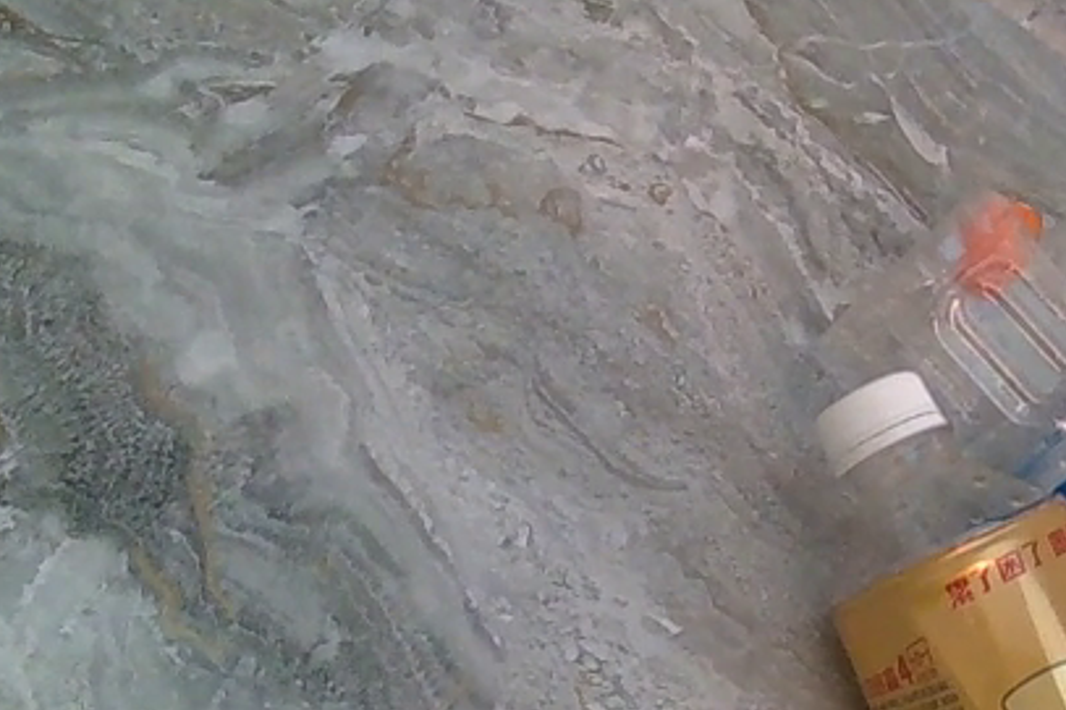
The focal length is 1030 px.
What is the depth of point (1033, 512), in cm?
23.1
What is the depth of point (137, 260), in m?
0.236
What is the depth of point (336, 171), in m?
0.268
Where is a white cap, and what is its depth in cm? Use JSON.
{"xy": [897, 410], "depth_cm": 25.1}
